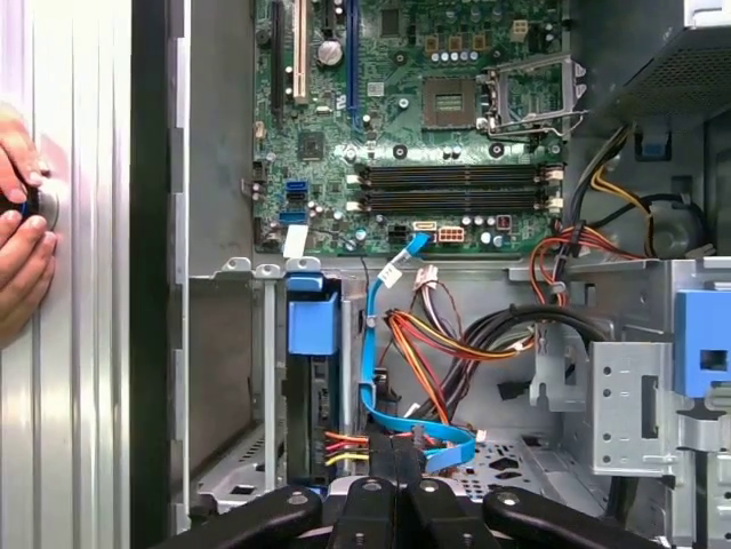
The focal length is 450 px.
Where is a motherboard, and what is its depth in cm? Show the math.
Location: (412, 114)
Endpoints: (254, 129), (565, 129)
Apparent span = 565 - 254 = 311 px
Real span ≈ 24.1 cm
Depth = focal length · real span / apparent span = 450 · 24.1 / 311 = 34.9 cm
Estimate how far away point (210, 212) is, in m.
0.303
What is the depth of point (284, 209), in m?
0.367
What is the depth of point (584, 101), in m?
0.318
